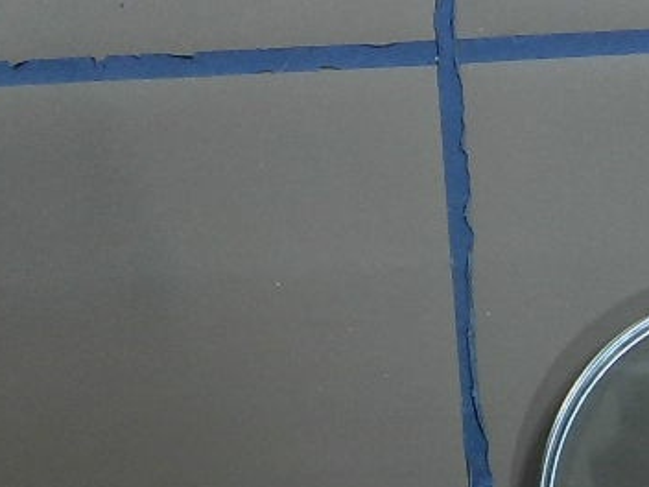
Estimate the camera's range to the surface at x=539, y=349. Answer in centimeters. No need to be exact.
Approximately 32 cm.
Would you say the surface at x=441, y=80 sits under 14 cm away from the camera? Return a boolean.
false
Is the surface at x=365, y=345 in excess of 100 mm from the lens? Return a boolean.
true
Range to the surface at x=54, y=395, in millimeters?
Approximately 323 mm.
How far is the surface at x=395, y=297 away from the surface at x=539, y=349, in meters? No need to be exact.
Close to 0.06 m.
